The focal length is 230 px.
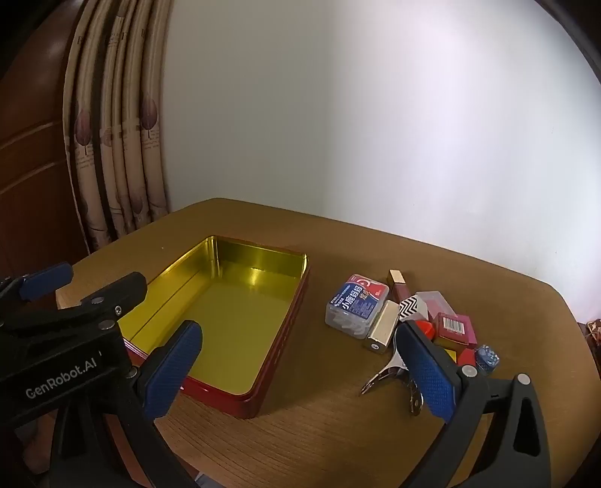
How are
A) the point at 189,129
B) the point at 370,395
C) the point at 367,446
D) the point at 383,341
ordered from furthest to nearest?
the point at 189,129 → the point at 383,341 → the point at 370,395 → the point at 367,446

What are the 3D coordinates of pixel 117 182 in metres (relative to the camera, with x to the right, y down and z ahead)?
(-0.698, -0.275, 0.660)

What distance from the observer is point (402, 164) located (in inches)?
19.59

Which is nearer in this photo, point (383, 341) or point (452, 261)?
point (383, 341)

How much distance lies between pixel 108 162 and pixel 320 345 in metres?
0.904

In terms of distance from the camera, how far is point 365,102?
458mm

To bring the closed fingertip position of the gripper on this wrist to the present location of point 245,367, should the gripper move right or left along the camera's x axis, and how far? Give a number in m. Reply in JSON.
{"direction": "left", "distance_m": 0.062}

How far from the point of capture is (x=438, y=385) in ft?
0.205

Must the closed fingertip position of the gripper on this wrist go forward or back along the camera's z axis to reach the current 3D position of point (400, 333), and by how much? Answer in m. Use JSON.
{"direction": "back", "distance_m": 0.031}

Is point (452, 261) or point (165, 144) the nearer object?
point (452, 261)

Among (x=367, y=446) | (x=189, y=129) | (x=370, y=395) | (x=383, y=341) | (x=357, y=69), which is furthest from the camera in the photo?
(x=189, y=129)

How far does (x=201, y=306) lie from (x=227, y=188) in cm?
52.5

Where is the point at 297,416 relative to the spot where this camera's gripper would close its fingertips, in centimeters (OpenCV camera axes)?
(-0.2, 12.4, 5.8)

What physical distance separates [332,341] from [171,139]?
913 mm

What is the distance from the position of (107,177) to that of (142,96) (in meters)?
0.348

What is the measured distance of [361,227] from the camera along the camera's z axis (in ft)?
1.879

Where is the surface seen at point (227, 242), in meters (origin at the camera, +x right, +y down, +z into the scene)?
(-0.114, -0.018, 0.363)

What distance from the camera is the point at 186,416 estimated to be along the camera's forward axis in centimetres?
17.2

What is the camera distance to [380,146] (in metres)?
0.499

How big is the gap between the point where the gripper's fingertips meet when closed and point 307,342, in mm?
161

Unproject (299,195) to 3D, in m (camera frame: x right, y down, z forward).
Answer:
(0.002, -0.164, 0.648)

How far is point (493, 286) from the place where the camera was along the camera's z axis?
370mm

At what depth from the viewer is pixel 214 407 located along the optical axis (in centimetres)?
18.3

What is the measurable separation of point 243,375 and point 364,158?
1.740ft

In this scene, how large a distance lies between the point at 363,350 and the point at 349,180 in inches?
17.33

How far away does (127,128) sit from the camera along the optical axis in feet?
1.948

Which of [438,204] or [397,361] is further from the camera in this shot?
[438,204]
